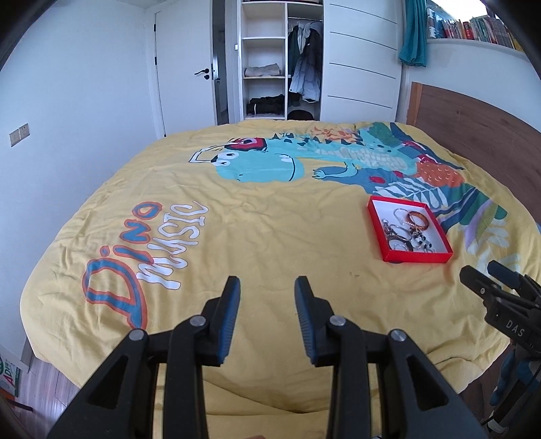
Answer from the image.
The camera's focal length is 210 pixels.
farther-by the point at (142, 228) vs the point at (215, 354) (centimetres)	40
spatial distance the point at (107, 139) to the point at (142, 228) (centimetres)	162
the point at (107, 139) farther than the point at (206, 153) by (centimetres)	46
